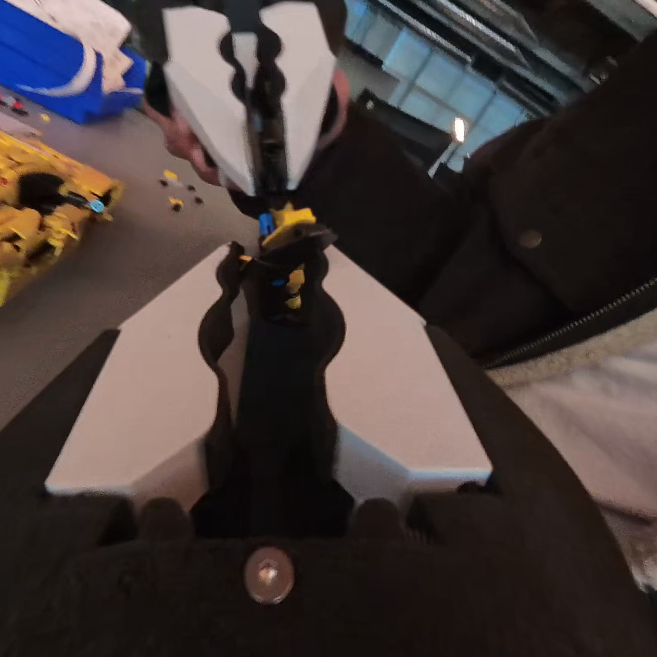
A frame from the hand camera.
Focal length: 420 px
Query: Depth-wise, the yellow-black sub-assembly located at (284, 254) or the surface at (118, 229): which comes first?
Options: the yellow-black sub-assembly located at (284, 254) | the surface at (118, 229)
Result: the yellow-black sub-assembly located at (284, 254)
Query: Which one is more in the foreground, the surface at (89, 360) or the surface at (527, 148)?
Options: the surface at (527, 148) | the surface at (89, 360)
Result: the surface at (89, 360)
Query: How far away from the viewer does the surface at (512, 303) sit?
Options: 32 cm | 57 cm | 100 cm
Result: 32 cm
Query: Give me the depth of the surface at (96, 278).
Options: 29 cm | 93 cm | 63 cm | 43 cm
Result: 29 cm
